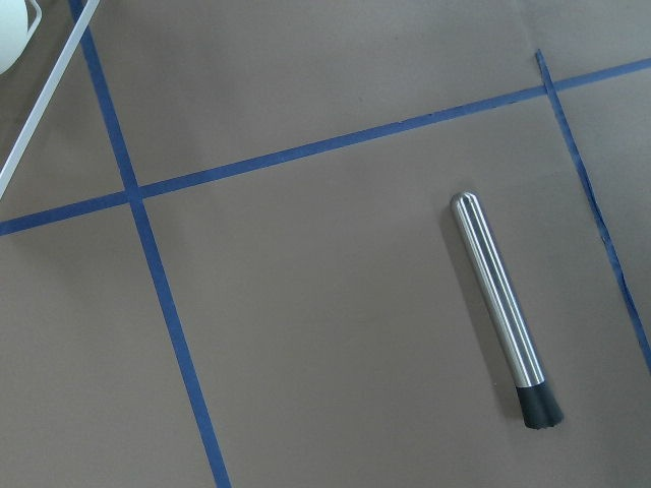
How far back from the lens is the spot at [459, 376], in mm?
406 mm
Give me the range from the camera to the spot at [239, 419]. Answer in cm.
36.2 cm
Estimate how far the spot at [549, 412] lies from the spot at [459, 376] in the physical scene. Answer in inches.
3.1 in
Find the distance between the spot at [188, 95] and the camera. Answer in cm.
38.7 cm
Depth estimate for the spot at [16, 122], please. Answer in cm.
35.4 cm
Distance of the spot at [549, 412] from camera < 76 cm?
yes
